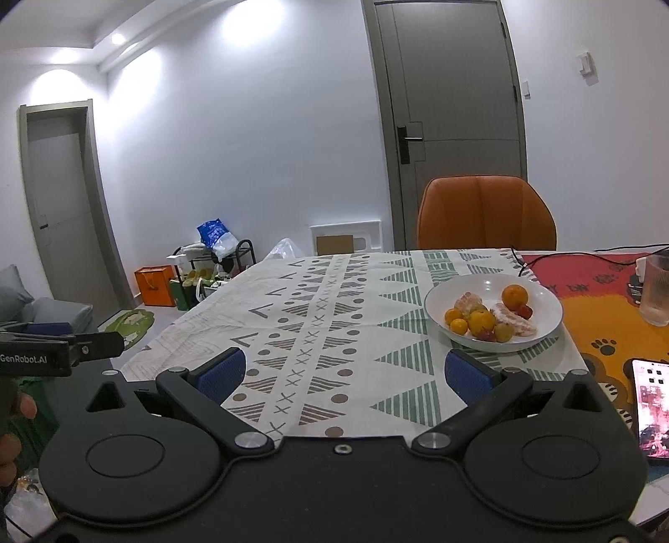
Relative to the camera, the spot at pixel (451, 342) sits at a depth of 40.1 centimetres.
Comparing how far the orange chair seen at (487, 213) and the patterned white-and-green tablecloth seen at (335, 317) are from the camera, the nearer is the patterned white-and-green tablecloth.
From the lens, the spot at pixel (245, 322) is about 52.6 centimetres away.
